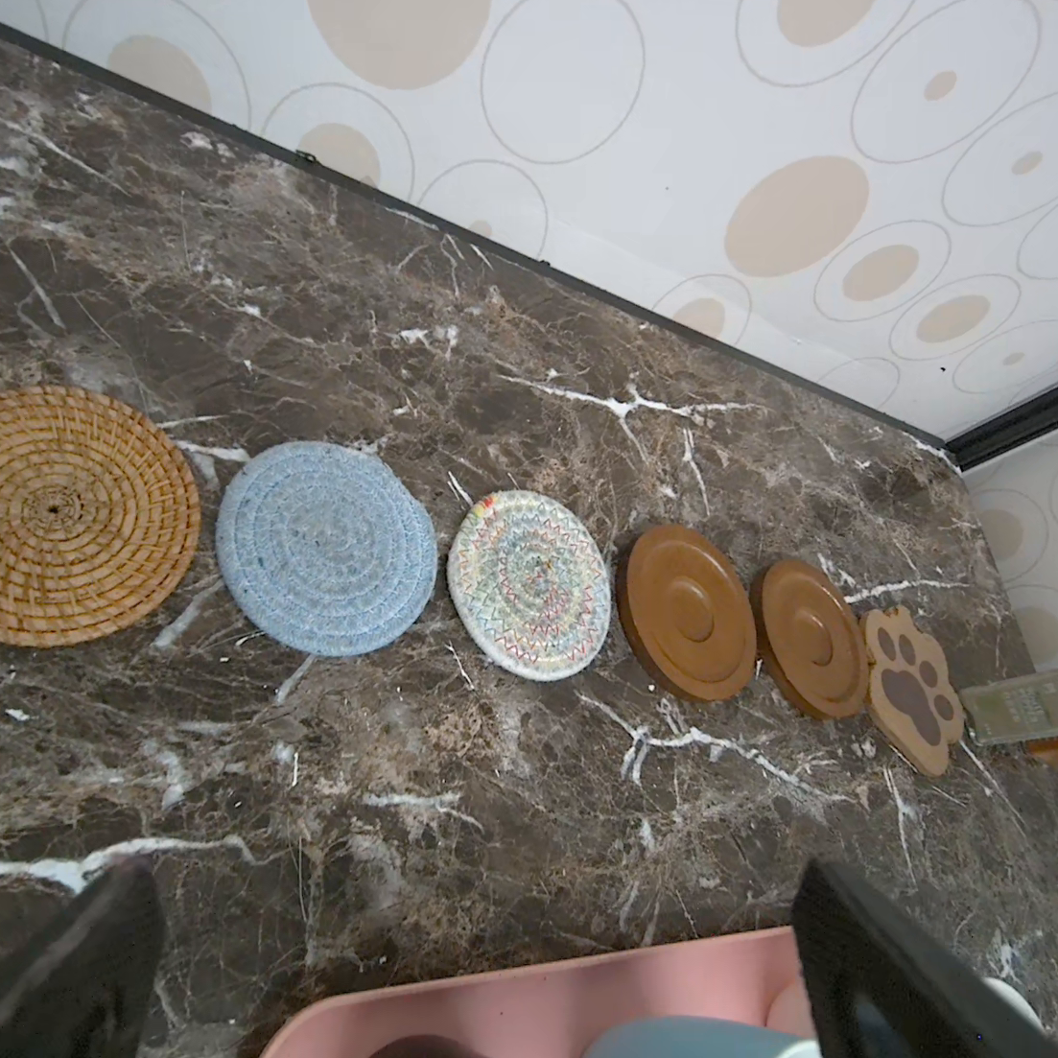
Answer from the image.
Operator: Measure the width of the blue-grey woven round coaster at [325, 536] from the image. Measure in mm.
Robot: 102 millimetres.
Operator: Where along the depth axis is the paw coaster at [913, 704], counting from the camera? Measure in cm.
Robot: 49.9 centimetres.
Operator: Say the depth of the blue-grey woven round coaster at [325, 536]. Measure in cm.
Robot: 31.2 centimetres.
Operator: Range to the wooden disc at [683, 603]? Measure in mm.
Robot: 415 millimetres.
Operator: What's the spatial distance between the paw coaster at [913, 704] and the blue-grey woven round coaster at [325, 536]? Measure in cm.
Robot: 46.8 centimetres.
